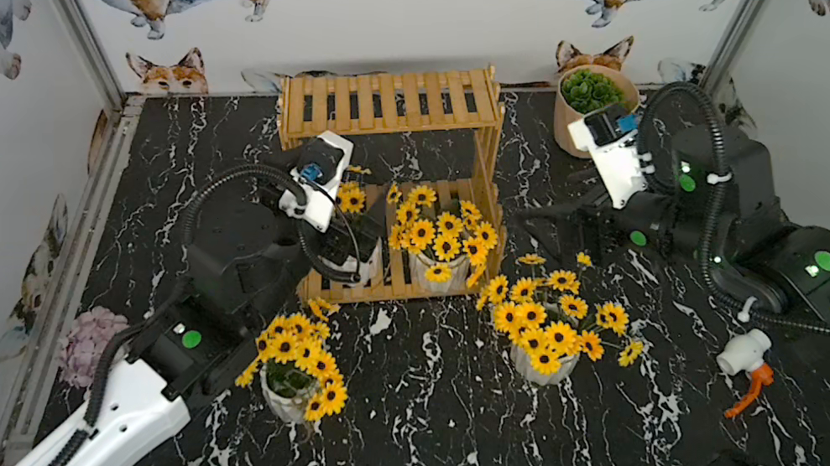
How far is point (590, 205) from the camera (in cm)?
58.5
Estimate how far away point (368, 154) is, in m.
1.151
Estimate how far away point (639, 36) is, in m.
1.197
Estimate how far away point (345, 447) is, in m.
0.827
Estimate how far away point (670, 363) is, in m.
0.892
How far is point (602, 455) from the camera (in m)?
0.822
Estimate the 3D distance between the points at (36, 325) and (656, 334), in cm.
95.2
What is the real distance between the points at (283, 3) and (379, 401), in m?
0.687
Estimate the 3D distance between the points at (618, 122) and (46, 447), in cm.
53.0
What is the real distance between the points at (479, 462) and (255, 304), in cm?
44.5
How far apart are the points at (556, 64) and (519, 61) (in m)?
0.074
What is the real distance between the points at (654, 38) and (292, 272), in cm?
91.4
